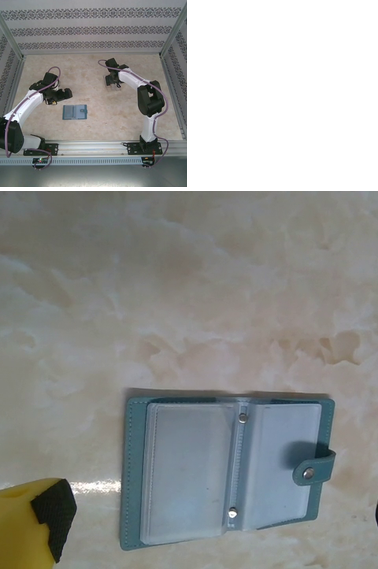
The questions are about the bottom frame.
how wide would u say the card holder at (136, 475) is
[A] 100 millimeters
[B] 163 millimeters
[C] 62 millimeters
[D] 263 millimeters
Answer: [A] 100 millimeters
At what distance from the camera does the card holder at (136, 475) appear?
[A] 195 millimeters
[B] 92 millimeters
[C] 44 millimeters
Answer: [A] 195 millimeters
